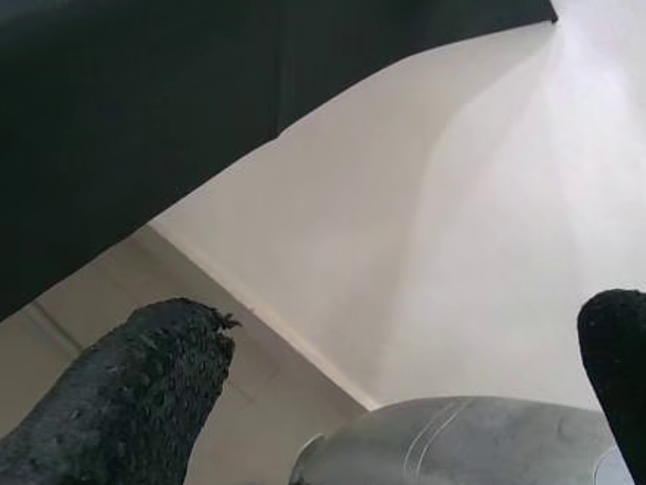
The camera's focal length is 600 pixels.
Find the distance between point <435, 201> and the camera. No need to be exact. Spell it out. five hundred thirty-one millimetres
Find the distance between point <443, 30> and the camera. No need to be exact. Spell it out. three hundred ninety millimetres
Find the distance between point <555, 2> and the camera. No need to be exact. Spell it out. three hundred seventy-five millimetres
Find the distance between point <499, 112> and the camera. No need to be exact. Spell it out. four hundred forty-five millimetres
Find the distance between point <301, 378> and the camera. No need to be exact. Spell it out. eight hundred fifty-three millimetres
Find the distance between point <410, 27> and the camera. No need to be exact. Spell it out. three hundred sixty-nine millimetres
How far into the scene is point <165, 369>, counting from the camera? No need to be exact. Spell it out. seventy-nine millimetres
